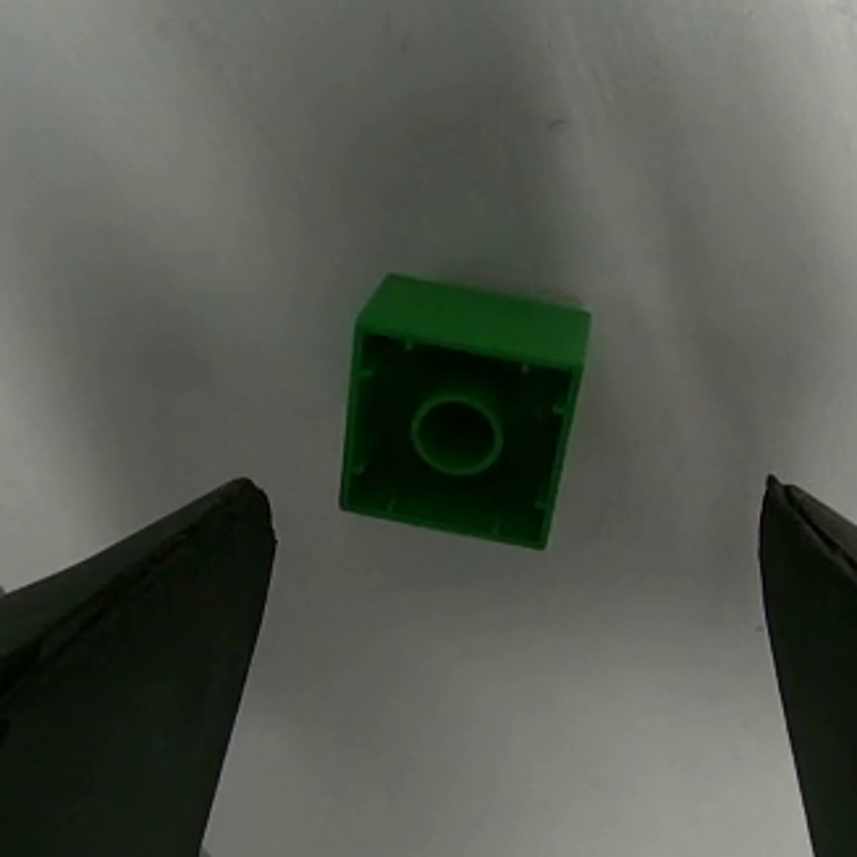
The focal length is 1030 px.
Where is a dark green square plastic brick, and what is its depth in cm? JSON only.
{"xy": [465, 376], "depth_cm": 14.7}
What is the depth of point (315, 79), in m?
0.146
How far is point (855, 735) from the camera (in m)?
0.103
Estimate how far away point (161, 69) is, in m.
0.148
